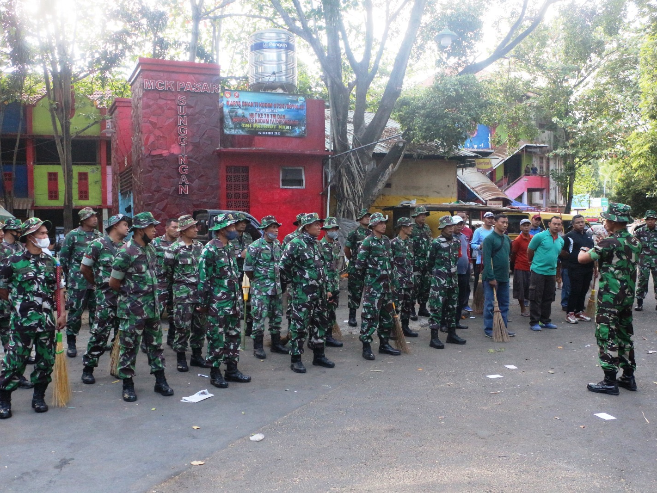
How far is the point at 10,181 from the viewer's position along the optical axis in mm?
24156

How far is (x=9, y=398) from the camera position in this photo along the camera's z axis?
204 inches

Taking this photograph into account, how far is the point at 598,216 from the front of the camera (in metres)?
44.0

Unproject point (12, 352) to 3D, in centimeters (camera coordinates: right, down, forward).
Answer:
(-287, 96, 514)

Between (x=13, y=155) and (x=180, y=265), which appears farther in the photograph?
(x=13, y=155)

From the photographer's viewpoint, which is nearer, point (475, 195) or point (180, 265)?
point (180, 265)

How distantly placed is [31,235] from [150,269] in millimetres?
1131

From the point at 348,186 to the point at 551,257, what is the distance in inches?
318

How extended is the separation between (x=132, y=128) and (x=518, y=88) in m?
19.3

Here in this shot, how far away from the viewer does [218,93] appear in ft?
49.3

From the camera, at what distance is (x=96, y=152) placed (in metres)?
25.8

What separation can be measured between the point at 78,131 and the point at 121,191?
8618 millimetres

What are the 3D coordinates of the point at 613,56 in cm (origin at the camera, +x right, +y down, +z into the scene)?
(1289, -858, 2614)

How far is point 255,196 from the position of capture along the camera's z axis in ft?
51.8

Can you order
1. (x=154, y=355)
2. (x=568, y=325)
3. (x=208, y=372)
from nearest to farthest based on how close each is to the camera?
(x=154, y=355)
(x=208, y=372)
(x=568, y=325)

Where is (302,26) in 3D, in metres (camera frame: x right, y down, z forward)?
(-0.68, -5.75, 14.92)

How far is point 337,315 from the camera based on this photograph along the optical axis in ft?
35.5

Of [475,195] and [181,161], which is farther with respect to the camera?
[475,195]

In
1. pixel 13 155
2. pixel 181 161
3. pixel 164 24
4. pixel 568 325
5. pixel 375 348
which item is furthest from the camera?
pixel 13 155

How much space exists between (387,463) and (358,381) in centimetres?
219

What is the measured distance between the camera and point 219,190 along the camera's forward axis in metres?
15.2

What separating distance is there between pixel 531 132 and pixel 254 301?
23.4 metres

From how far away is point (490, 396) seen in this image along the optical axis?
19.1 ft
